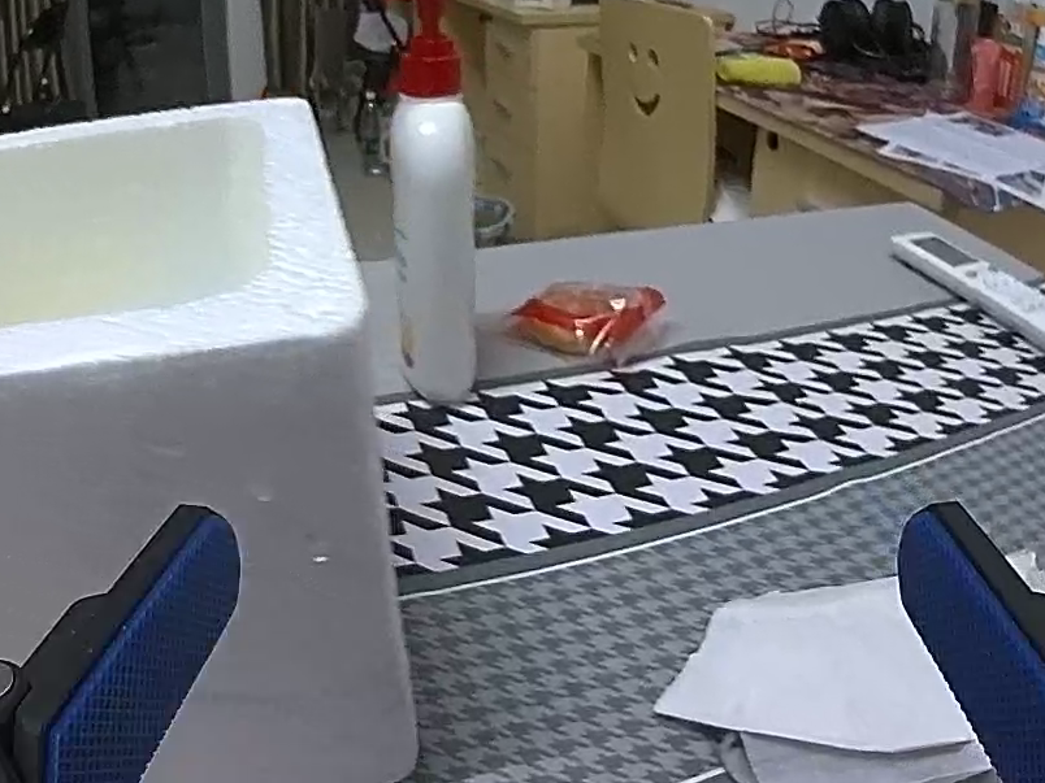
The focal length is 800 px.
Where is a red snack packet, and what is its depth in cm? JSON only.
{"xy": [585, 318], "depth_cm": 43.3}
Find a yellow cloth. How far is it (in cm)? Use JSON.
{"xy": [744, 66], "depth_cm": 112.8}
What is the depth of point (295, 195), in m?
0.191
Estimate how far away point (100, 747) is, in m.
0.063
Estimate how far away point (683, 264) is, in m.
0.551
